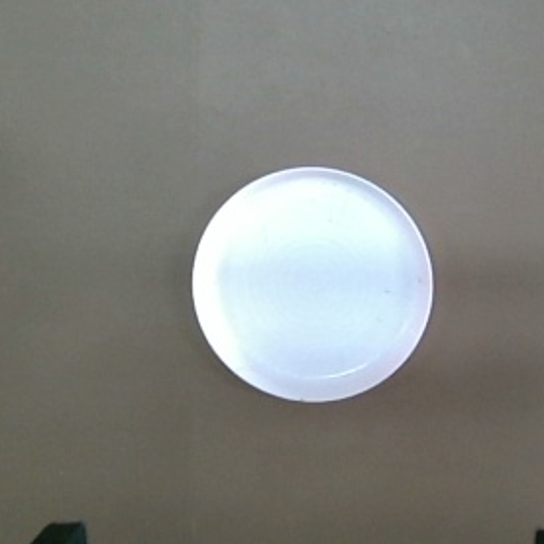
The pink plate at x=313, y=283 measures 18.7 cm across.
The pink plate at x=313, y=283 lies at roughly 60.3 cm from the camera.
